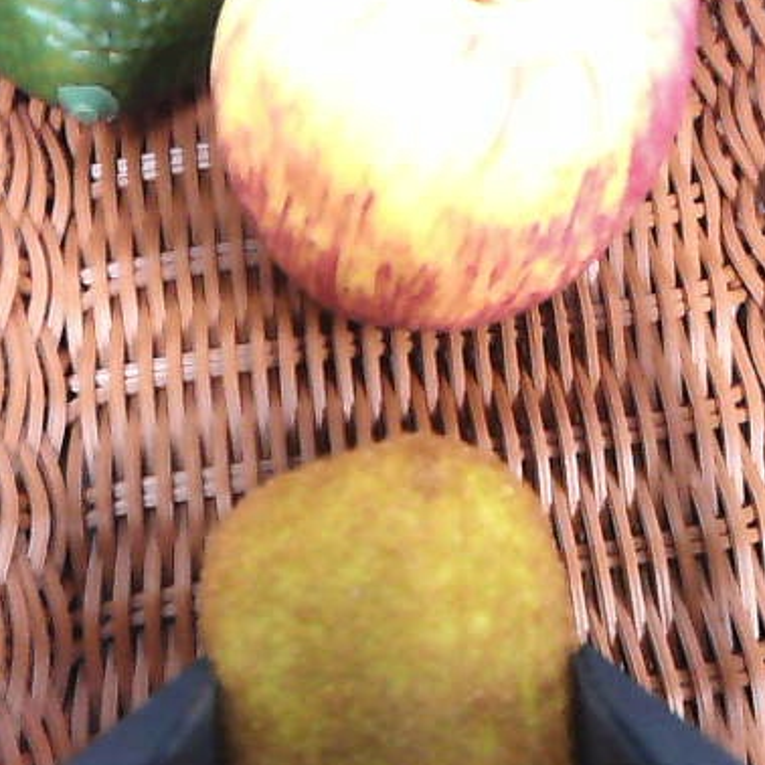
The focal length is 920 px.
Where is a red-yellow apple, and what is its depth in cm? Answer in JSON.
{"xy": [448, 134], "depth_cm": 11.7}
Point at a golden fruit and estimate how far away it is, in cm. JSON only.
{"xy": [391, 678], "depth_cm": 11.0}
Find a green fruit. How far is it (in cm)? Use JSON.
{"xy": [86, 31], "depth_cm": 14.9}
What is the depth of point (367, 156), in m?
0.120
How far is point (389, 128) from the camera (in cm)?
11.7
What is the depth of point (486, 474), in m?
0.125
